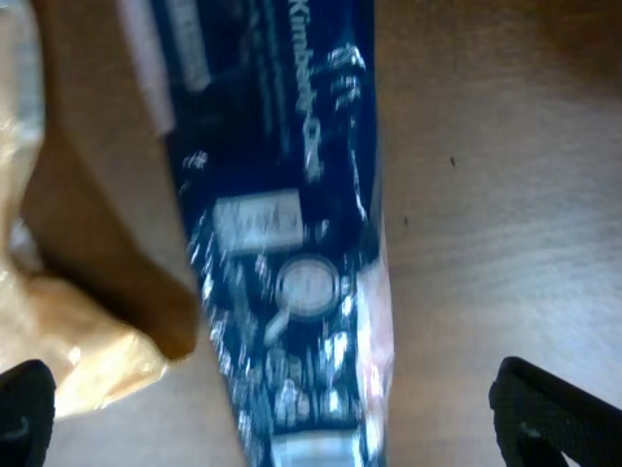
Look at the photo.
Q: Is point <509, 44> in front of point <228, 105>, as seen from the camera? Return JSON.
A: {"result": false}
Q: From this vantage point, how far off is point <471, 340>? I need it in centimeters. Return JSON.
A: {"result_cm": 21.8}
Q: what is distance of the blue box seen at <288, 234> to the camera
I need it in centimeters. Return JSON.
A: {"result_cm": 11.0}
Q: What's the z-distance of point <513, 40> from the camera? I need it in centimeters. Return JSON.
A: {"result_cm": 15.9}
